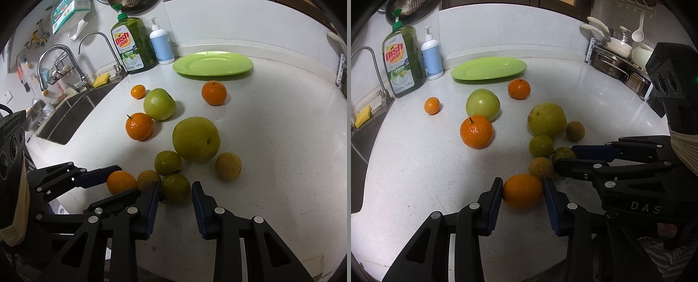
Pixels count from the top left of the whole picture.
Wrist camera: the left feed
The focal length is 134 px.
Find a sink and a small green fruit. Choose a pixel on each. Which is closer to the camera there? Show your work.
Sink: pixel (65, 121), depth: about 49.8 cm
Small green fruit: pixel (175, 186), depth: about 11.6 cm
Comparison: 11.6 < 49.8
Closer: small green fruit
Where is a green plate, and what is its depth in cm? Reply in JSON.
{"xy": [214, 64], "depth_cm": 31.3}
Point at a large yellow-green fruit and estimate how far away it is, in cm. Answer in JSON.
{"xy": [196, 140], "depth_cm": 12.1}
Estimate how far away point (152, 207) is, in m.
0.09
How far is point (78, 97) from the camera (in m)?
0.60
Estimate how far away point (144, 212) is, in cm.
7.8
